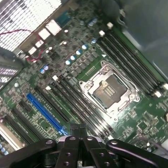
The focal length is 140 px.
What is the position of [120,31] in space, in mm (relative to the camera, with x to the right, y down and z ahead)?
(67, -98, 269)

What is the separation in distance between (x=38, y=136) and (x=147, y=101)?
21.8cm

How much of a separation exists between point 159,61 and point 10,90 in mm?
275

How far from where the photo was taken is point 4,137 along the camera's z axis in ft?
0.810

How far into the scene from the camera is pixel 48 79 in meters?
0.263

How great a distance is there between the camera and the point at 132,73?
0.271 metres

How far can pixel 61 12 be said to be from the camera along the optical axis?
0.799 ft

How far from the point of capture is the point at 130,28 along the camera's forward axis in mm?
249

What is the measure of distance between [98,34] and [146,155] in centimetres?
21.0

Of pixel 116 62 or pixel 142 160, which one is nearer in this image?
pixel 142 160

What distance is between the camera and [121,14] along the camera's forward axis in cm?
23.2

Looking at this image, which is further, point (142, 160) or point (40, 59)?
point (40, 59)

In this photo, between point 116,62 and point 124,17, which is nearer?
point 124,17

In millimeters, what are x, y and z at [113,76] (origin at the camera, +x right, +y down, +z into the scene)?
(54, -14, 267)

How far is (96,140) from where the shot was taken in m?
0.110

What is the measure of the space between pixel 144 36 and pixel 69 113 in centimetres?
18.5

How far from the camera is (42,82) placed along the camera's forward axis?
0.863ft

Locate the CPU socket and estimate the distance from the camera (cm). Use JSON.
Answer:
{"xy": [108, 90], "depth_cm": 26.7}
